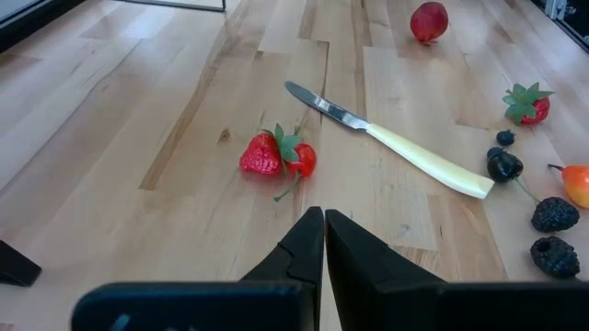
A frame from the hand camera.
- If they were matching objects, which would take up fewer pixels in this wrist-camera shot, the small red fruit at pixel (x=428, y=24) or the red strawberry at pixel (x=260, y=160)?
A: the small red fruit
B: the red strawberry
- A
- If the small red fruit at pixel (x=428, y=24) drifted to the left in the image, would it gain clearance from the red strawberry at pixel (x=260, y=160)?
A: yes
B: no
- B
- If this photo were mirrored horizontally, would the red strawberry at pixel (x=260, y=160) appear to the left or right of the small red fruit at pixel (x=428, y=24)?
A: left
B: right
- B
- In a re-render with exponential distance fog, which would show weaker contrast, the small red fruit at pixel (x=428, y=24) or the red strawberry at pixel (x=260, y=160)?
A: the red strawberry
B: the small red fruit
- B
